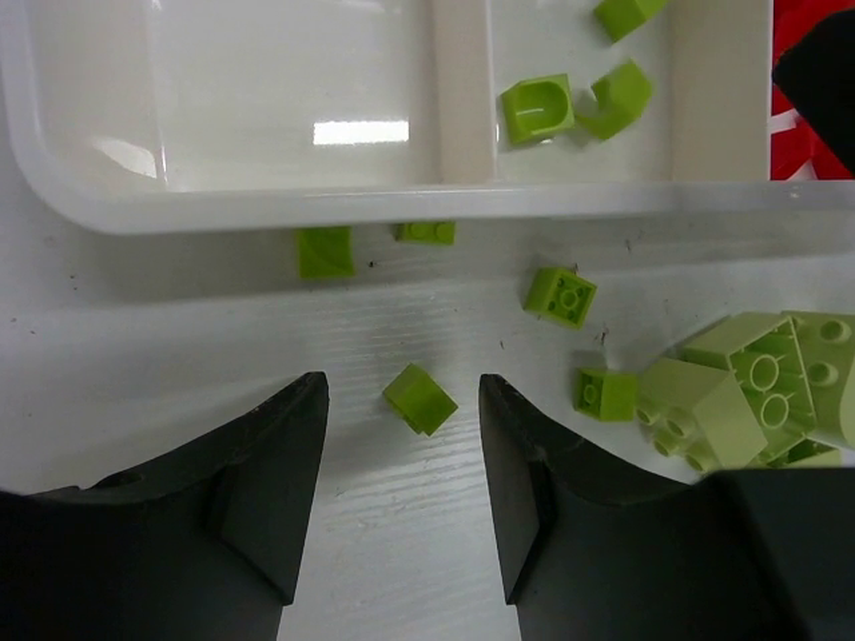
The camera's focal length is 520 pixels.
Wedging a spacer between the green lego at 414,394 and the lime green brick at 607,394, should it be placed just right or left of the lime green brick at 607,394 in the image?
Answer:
left
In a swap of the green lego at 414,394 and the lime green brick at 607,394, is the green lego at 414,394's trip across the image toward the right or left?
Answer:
right
